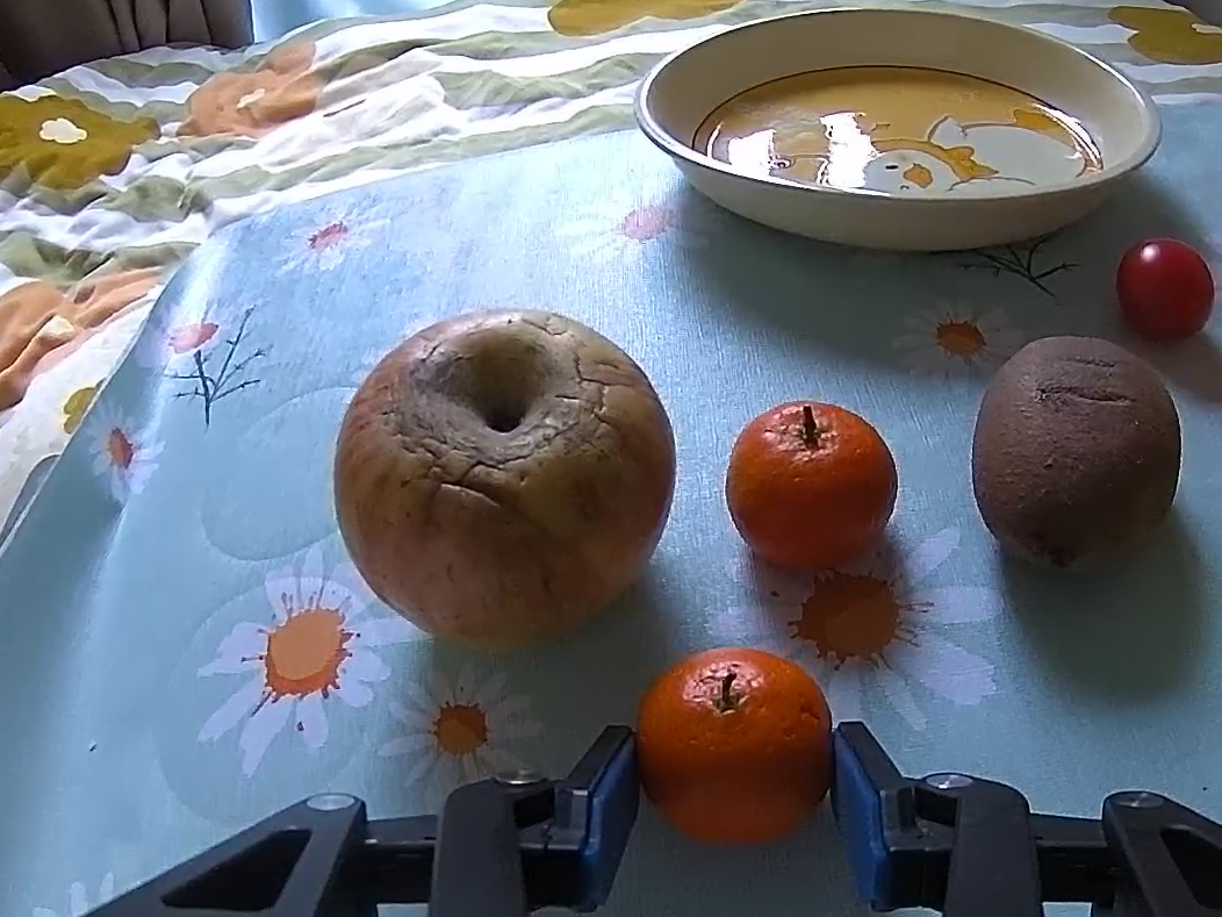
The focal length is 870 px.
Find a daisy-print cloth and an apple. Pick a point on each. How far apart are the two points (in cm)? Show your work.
Daisy-print cloth: at (172, 656), depth ≈ 19.8 cm
Apple: at (502, 477), depth ≈ 14.8 cm
Gap across the image ≈ 11.9 cm
Depth gap = 19.8 - 14.8 = 5.0 cm
Distance = √(gap across the image² + depth gap²) = √(11.9² + 5.0²) = 12.9 cm
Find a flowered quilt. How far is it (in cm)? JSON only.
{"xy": [24, 230], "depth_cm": 73.6}
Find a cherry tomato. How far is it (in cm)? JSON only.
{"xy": [1166, 288], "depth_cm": 22.4}
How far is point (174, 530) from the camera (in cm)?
22.6
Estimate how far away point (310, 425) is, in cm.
24.9
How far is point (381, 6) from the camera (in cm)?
128.5
